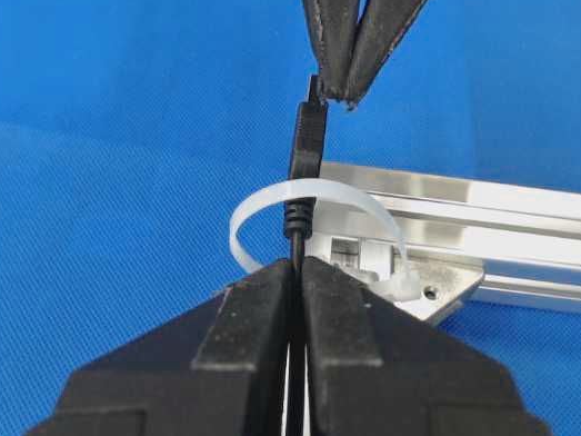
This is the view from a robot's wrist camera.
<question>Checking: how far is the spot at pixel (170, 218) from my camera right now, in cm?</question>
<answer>24.4 centimeters</answer>
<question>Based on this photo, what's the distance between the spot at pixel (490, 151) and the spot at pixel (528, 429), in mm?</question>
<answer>207 millimeters</answer>
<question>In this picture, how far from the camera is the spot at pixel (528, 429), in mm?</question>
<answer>78 millimeters</answer>
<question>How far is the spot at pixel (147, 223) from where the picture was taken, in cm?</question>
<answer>24.2 centimeters</answer>
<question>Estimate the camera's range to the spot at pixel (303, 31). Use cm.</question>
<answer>30.1 centimeters</answer>
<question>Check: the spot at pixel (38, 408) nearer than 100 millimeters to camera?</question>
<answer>no</answer>
